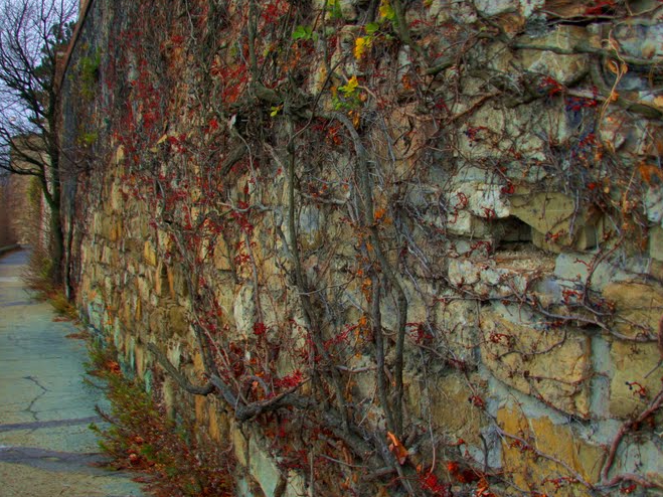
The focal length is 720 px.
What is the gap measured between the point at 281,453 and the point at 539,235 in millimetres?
1602

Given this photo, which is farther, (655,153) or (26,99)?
(26,99)

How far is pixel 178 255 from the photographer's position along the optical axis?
4.36 m

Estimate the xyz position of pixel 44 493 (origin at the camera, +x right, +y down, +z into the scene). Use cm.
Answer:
(-143, 123, 368)

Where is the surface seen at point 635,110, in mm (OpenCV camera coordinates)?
(616, -281, 1423)

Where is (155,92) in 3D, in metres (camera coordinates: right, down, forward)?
(-1.24, -1.11, 5.15)

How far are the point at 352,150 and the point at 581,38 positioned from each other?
3.21ft

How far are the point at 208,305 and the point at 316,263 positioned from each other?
1340 millimetres

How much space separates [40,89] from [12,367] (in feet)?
28.3

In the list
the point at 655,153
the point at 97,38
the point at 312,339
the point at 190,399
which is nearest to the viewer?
the point at 655,153

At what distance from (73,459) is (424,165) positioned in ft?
10.2

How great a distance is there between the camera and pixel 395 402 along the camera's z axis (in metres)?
2.14

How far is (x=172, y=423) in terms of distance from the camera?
4.51 metres

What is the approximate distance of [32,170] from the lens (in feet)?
43.4

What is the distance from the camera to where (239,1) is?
3501 millimetres

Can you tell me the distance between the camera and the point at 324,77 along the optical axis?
2582 mm

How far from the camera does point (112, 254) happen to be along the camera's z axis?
23.6ft

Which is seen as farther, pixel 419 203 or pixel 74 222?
pixel 74 222

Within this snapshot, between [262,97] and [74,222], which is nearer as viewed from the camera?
[262,97]

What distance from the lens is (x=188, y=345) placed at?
166 inches

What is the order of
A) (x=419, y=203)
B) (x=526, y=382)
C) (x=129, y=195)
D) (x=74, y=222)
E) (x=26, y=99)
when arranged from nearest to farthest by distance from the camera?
(x=526, y=382), (x=419, y=203), (x=129, y=195), (x=74, y=222), (x=26, y=99)

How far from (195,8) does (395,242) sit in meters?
2.62

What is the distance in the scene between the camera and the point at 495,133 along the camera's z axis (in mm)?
1781
